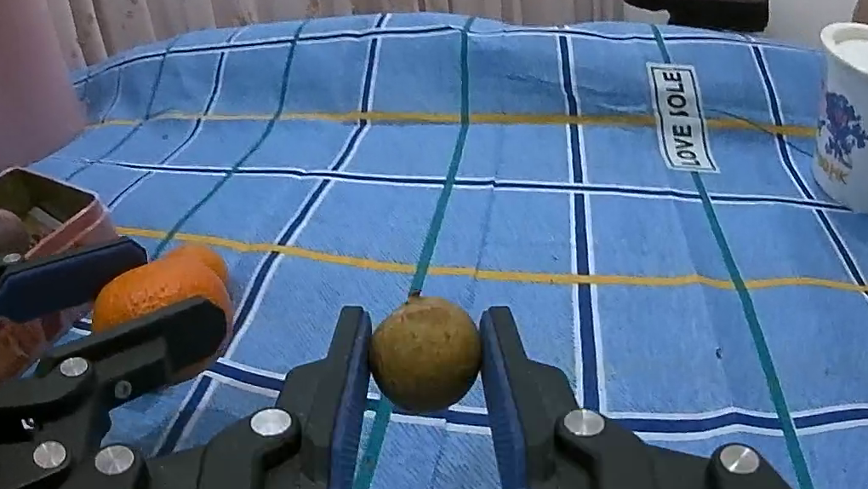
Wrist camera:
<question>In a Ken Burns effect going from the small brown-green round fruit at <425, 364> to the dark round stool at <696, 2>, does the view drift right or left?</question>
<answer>right</answer>
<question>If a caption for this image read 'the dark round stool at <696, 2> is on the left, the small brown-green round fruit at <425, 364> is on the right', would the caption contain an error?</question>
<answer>yes</answer>
